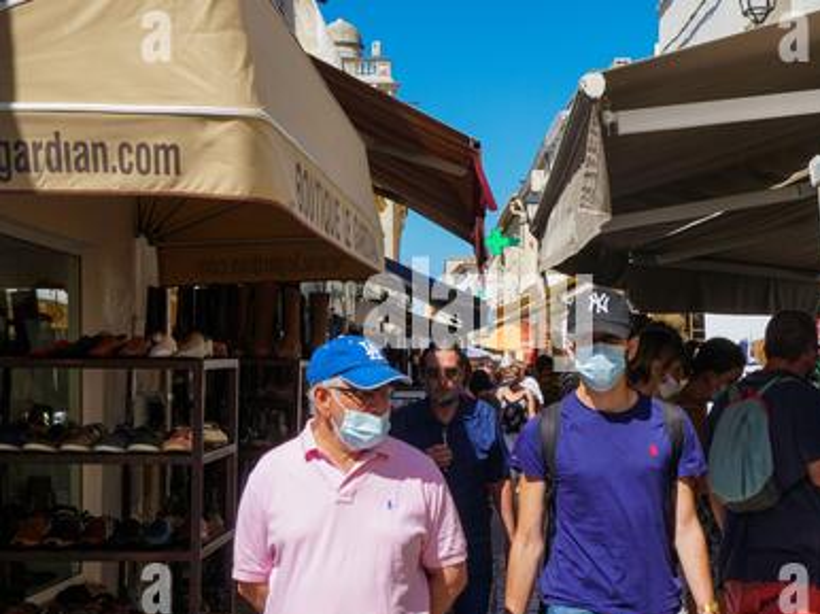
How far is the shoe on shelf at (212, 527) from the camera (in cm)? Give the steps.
Edge pixels: (210, 512), (210, 540)
True span ≈ 13.2 cm
Span in pixels = 540 − 512 = 28 px
Focal length ≈ 1110 px
Depth = focal length × true span ÷ span in pixels = 1110 × 13.2 ÷ 28 = 523.3 cm
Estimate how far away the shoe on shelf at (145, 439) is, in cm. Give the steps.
Edge pixels: (128, 439), (163, 439)
True span ≈ 15.4 cm
Span in pixels = 163 − 128 = 35 px
Depth = focal length × true span ÷ span in pixels = 1110 × 15.4 ÷ 35 = 488.4 cm
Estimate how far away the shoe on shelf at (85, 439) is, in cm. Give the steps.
Edge pixels: (59, 449), (105, 428)
True span ≈ 22.0 cm
Span in pixels = √((105 − 59)² + (449 − 428)²) = 51 px
Depth = focal length × true span ÷ span in pixels = 1110 × 22.0 ÷ 51 = 478.8 cm
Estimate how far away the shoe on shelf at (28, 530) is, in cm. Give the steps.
Edge pixels: (11, 544), (48, 518)
True span ≈ 19.5 cm
Span in pixels = √((48 − 11)² + (544 − 518)²) = 45 px
Depth = focal length × true span ÷ span in pixels = 1110 × 19.5 ÷ 45 = 481.0 cm
